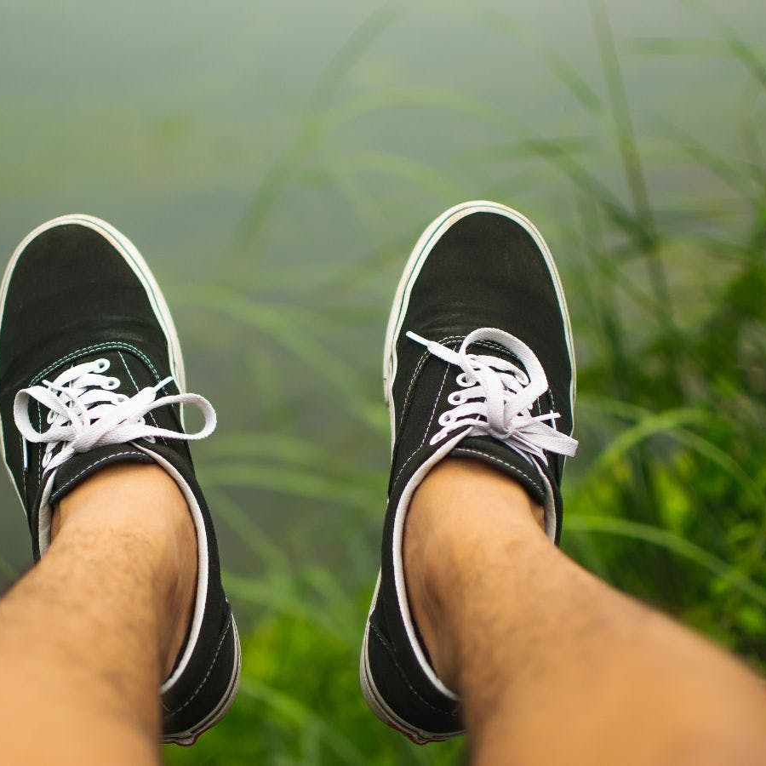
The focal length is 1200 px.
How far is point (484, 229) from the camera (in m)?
0.701
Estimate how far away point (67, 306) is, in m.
0.704
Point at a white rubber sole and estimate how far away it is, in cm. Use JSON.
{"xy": [391, 372], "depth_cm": 67.2}
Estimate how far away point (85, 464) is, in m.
0.566
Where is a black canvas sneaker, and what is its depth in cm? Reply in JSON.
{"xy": [470, 409], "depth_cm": 58.7}
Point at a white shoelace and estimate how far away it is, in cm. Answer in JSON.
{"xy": [98, 414], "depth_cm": 59.9}
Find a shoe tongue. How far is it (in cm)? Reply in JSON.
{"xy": [92, 465], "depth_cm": 56.0}
